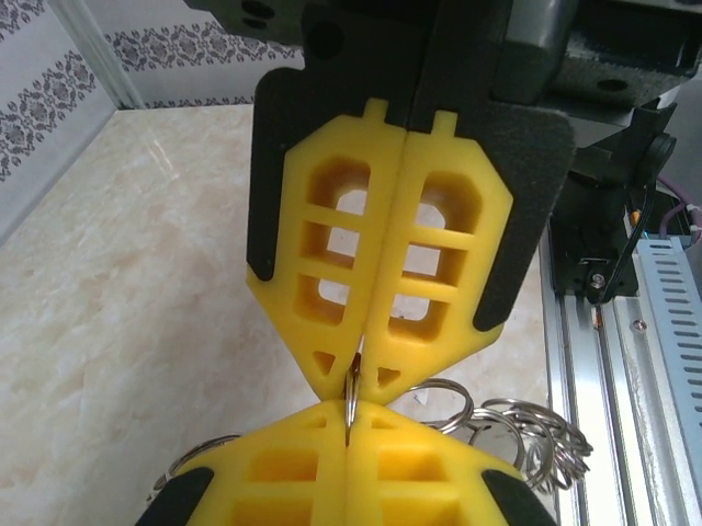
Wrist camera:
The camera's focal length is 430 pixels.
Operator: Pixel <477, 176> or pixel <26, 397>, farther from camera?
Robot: Pixel <26, 397>
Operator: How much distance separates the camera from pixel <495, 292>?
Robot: Approx. 81 millimetres
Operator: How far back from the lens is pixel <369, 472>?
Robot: Approx. 64 millimetres
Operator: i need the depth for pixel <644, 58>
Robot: Approx. 78 millimetres
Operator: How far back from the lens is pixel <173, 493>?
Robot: Approx. 59 millimetres
